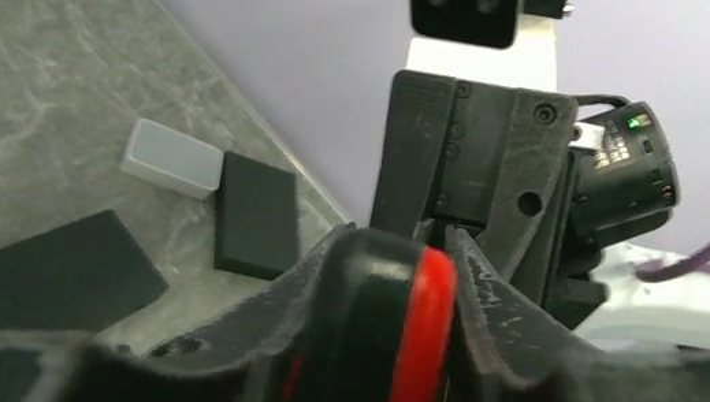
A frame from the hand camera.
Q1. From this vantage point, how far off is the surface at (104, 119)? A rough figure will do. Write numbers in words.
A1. seventy-one centimetres

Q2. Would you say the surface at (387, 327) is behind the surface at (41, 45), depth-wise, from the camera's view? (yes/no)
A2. no

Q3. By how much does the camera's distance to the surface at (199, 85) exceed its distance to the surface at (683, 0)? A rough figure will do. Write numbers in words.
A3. twenty-five centimetres

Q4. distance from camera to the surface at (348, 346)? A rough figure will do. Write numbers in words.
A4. nine centimetres

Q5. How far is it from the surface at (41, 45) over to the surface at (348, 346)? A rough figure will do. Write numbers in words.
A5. seventy-five centimetres

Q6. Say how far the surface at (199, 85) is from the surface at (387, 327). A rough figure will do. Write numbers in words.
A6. eighty centimetres

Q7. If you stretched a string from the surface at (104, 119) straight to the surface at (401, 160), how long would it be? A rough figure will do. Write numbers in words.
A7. sixty centimetres

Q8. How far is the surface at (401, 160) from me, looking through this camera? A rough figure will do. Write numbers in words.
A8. nineteen centimetres

